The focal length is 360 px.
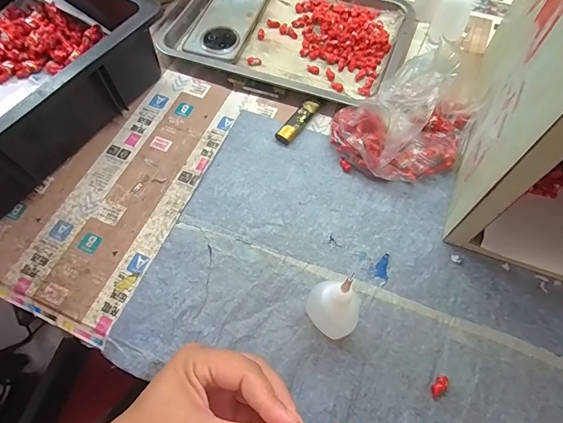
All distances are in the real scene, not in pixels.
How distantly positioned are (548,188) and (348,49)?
28.2 cm

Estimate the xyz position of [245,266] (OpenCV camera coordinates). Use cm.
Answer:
(-3.6, 5.3, 35.1)

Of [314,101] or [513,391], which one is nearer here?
[513,391]

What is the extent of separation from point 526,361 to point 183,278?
313 mm

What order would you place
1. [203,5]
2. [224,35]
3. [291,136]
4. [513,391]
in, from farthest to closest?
[203,5] → [224,35] → [291,136] → [513,391]

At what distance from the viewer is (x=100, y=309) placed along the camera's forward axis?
0.335 meters

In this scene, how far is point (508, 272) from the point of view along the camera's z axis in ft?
1.125

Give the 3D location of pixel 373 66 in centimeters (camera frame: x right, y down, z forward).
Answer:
(11.8, -18.7, 46.1)

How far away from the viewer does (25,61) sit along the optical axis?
45.5 cm

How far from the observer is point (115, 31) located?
0.367 metres

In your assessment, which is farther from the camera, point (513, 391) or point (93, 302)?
point (93, 302)

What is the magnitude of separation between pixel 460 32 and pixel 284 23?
0.776ft

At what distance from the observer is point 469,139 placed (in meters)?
0.386

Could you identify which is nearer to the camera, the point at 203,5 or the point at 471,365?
the point at 471,365

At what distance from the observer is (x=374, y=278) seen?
34.2cm

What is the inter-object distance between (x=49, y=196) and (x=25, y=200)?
0.023 metres

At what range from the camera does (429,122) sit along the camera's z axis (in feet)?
1.325

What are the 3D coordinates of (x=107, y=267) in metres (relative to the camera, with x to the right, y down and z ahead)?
(-0.172, 0.055, 0.354)

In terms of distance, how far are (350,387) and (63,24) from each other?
53.2 cm

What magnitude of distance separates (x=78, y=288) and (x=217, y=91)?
10.92 inches

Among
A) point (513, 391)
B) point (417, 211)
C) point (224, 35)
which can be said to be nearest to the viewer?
point (513, 391)

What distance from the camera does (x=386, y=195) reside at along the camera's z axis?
38.3cm

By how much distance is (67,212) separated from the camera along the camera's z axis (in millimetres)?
380
